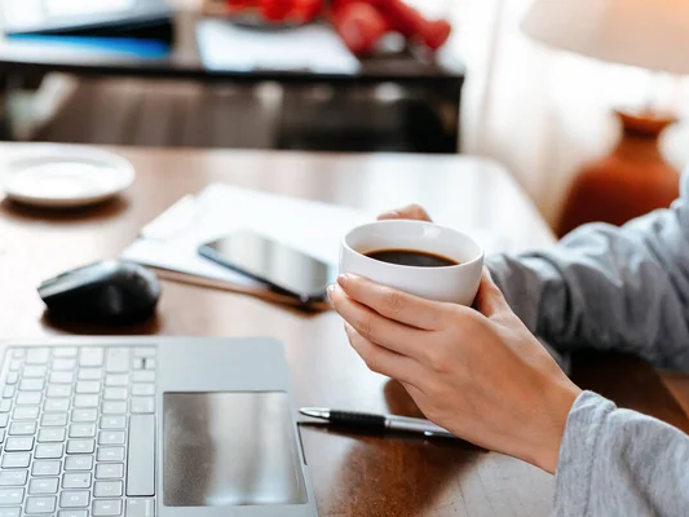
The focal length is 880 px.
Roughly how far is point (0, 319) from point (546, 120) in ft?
5.10

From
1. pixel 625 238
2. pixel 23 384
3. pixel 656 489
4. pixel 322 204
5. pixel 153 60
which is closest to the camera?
pixel 656 489

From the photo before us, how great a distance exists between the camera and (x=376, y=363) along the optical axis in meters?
0.59

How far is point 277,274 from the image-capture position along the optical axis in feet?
2.77

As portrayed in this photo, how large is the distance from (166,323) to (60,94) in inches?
57.0

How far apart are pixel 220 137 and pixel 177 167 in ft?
3.03

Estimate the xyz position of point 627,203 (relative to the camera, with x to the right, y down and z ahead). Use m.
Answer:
(0.52, -0.10, 1.62)

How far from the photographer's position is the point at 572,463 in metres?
0.53

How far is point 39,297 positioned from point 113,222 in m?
0.18

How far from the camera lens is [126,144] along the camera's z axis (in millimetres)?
1931

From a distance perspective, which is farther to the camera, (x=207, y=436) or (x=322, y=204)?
(x=322, y=204)

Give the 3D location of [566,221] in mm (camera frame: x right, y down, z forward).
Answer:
(444, -74, 1746)

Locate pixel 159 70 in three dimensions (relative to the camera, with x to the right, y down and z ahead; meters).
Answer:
(-0.33, -0.34, 1.58)

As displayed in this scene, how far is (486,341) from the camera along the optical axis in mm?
558

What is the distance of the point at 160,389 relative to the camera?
65cm

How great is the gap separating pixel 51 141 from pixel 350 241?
4.50ft

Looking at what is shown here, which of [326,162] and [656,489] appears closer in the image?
[656,489]

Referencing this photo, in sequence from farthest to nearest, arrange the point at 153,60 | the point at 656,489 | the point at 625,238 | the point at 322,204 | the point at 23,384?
the point at 153,60 → the point at 322,204 → the point at 625,238 → the point at 23,384 → the point at 656,489

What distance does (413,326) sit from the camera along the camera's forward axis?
57 centimetres

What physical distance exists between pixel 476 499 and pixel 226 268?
0.37 meters

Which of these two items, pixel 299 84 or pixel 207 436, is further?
pixel 299 84

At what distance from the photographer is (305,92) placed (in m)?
1.93

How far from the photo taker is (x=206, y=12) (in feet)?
6.63
